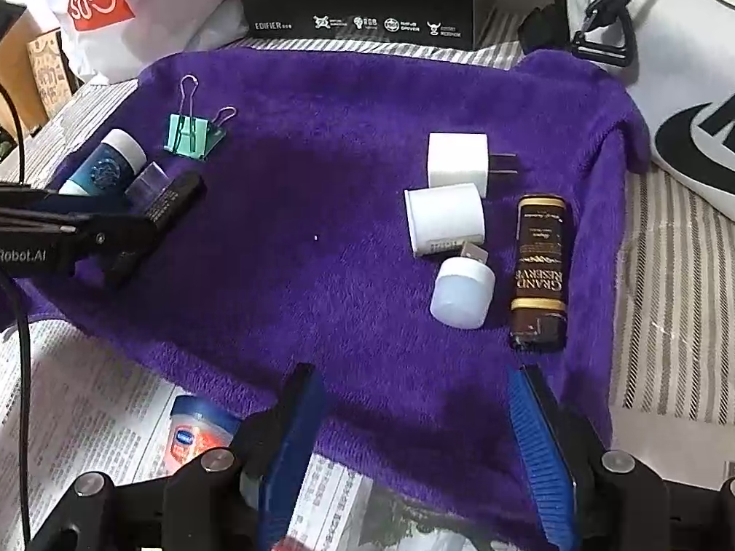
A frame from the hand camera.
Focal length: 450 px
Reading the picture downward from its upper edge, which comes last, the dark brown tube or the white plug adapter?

the dark brown tube

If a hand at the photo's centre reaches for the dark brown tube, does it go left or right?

right

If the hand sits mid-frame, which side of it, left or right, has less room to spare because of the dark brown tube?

right

